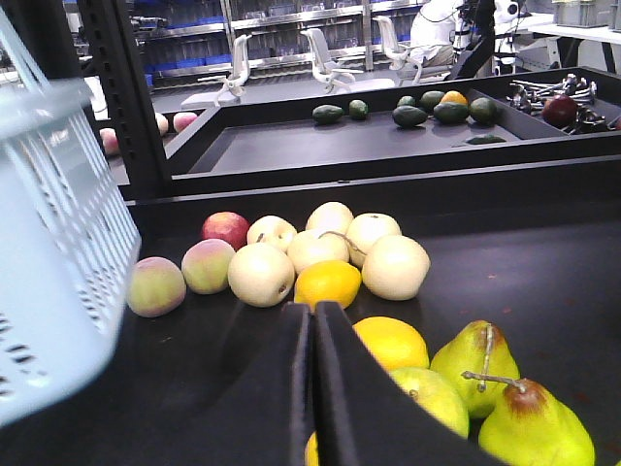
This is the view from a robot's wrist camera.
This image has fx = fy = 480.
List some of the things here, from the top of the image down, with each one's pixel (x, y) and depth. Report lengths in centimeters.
yellow lemon: [456, 96], 134.9 cm
dark red pomegranate: [561, 111], 113.2 cm
peach: [181, 119], 153.5 cm
pale yellow round fruit: [333, 216], 70.6 cm
red apple: [231, 227], 73.0 cm
pale yellow round fruit: [366, 228], 65.7 cm
light blue plastic basket: [70, 243], 31.0 cm
peach: [205, 265], 64.4 cm
pale yellow round fruit: [395, 267], 57.0 cm
pale yellow round fruit: [261, 275], 59.2 cm
yellow lemon: [335, 280], 57.3 cm
peach: [157, 285], 61.6 cm
yellow lemon: [394, 343], 44.8 cm
green pear: [480, 347], 39.9 cm
pale yellow round fruit: [429, 388], 37.5 cm
green pear: [527, 425], 33.1 cm

